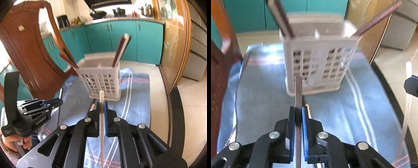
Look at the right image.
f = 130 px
Operator: Estimate the distance from the camera to the basket at pixel (320, 60).
Robot: 21.7 cm
Operator: how far is the dark chopstick at pixel (297, 90) from the basket at pixel (320, 60) in real life
Robot: 10.3 cm
Operator: depth of the dark chopstick at pixel (297, 90)
Robot: 12.9 cm
Operator: point (335, 90) vs point (224, 137), which is further away
Robot: point (335, 90)
Operator: What's the camera's distance to point (345, 43)?
Robot: 19.8 cm
Operator: Compared with point (242, 24), is point (347, 55) closer to the camera?
Robot: yes
